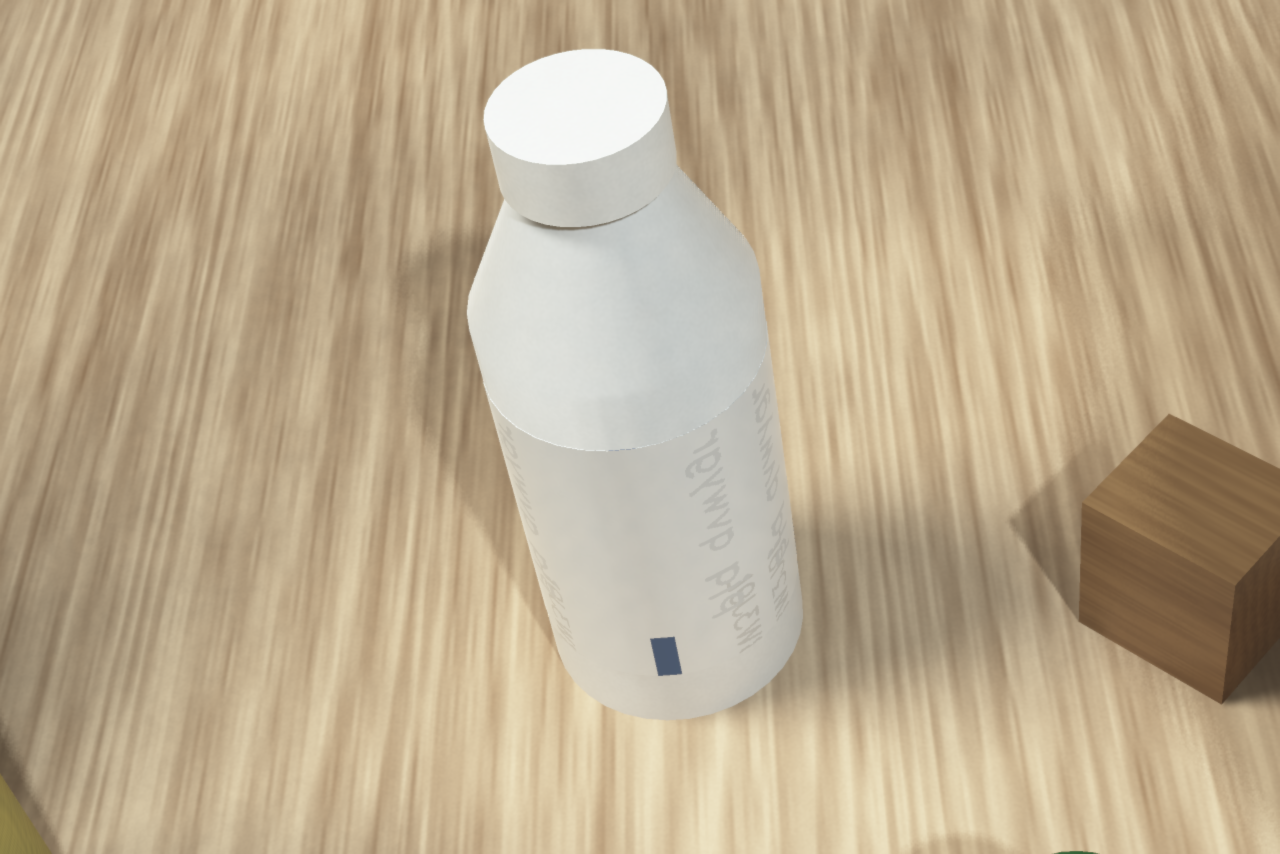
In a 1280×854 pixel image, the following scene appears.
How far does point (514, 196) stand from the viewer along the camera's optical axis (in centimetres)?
32.9

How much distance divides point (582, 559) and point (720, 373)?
0.050 metres

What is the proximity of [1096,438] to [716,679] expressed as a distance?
10.6cm

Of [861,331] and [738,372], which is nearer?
[738,372]

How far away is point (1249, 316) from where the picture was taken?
46.1 centimetres

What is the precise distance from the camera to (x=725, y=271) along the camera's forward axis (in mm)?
344

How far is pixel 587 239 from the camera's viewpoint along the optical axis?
33.0 cm

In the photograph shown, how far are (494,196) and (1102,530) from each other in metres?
0.208

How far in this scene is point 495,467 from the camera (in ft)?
1.513

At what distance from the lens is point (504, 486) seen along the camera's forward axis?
457mm

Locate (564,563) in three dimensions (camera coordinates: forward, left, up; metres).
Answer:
(0.379, 0.014, -0.026)

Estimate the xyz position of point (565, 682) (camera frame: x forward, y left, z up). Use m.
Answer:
(0.416, 0.015, -0.052)

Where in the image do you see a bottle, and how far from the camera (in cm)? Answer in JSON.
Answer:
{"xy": [633, 395], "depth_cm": 33.9}

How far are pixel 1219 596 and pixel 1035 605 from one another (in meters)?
0.050

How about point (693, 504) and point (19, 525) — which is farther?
point (19, 525)

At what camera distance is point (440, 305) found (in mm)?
502

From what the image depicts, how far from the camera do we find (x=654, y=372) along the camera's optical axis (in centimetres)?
33.8

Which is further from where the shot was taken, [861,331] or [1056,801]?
[861,331]
